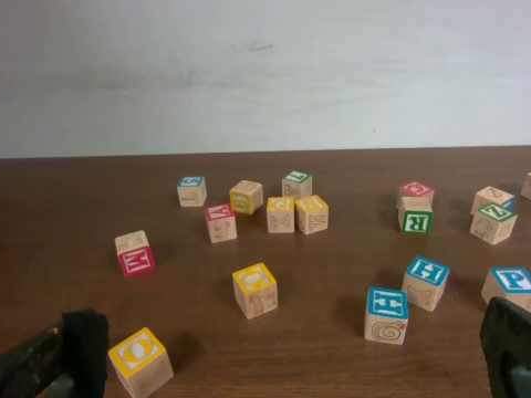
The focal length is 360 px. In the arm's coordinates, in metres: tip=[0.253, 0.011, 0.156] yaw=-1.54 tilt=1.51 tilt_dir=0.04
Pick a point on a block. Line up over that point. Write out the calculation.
Block: pixel (139, 354)
Where the gripper would land: below the image
Offset right in the image: about -0.103 m
Offset up in the image: about 0.095 m
Image right, in the arm's axes = (cos(yaw), sin(yaw)) = (cos(-1.54), sin(-1.54)) = (0.031, -1.000)
Image up, in the arm's axes = (-sin(yaw), cos(yaw)) = (1.000, 0.031)
Move = offset right * image right + offset up * image up = -0.103 * (0.031, -1.000) + 0.095 * (1.000, 0.031) = (0.092, 0.106) m
New position = tip + move = (0.253, 0.011) + (0.092, 0.106) = (0.345, 0.117) m
Length of the move = sqrt(0.092^2 + 0.106^2) = 0.140 m
Lined up before the move (within 0.02 m)? 0.140 >= 0.02, so no
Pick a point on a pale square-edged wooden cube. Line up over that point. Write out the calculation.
Pale square-edged wooden cube: pixel (254, 281)
Where the gripper would land: below the image
Offset right in the image: about -0.029 m
Offset up in the image: about 0.167 m
Image right, in the arm's axes = (cos(yaw), sin(yaw)) = (cos(-1.54), sin(-1.54)) = (0.031, -1.000)
Image up, in the arm's axes = (-sin(yaw), cos(yaw)) = (1.000, 0.031)
Move = offset right * image right + offset up * image up = -0.029 * (0.031, -1.000) + 0.167 * (1.000, 0.031) = (0.166, 0.034) m
New position = tip + move = (0.253, 0.011) + (0.166, 0.034) = (0.419, 0.045) m
Length of the move = sqrt(0.166^2 + 0.034^2) = 0.169 m
Lined up before the move (within 0.02 m)? 0.169 >= 0.02, so no
